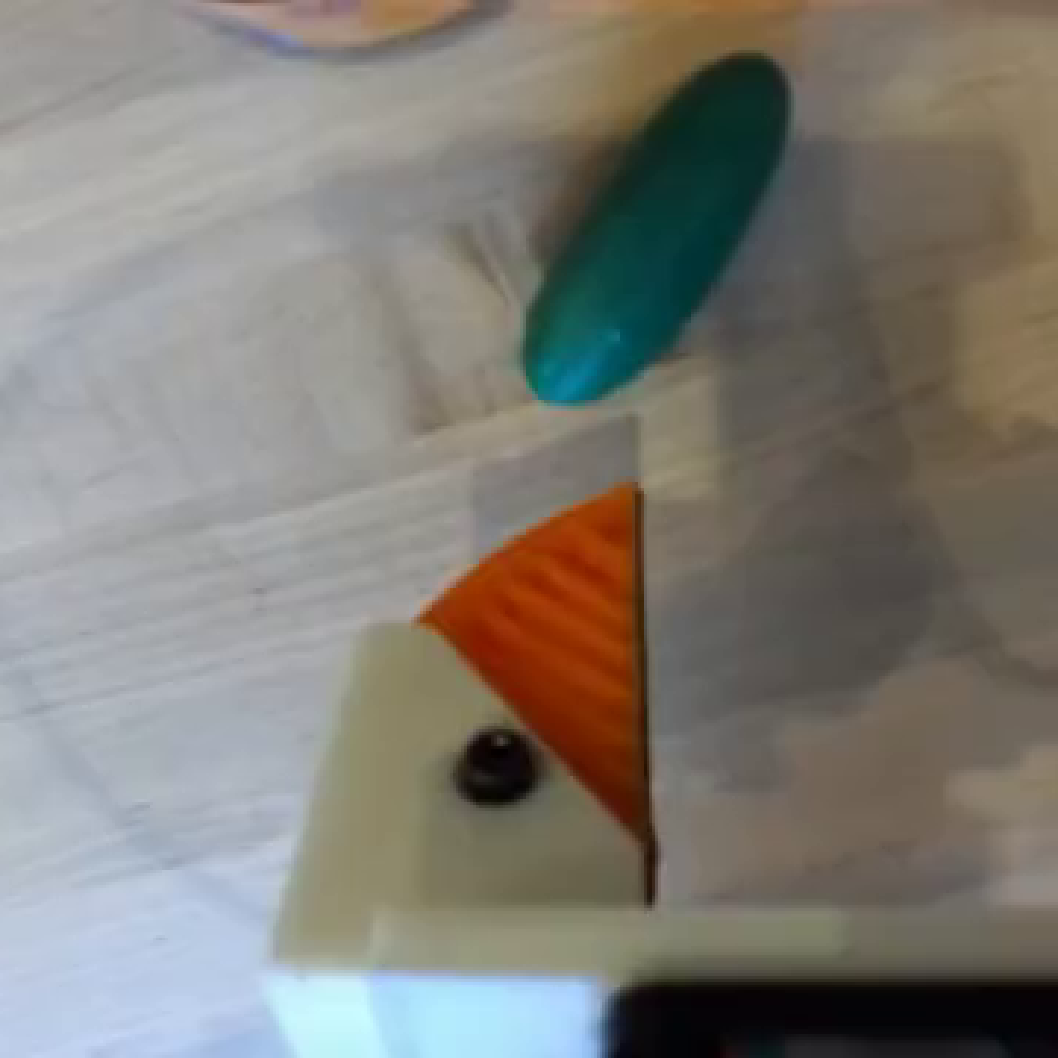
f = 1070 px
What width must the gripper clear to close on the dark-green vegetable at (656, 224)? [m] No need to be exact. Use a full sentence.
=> The width of the dark-green vegetable at (656, 224) is 0.04 m.
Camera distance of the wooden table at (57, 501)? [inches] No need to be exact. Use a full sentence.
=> The estimated depth of the wooden table at (57, 501) from the camera is 11 in.
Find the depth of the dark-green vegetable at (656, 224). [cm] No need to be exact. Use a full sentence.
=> The dark-green vegetable at (656, 224) is at a depth of 24 cm.
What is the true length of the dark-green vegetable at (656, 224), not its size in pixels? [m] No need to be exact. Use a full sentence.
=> The object referred to as the dark-green vegetable at (656, 224) is roughly 0.10 m long.
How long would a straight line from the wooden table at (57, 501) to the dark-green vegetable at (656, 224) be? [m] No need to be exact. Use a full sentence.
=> The actual distance between the wooden table at (57, 501) and the dark-green vegetable at (656, 224) is close to 0.17 m.
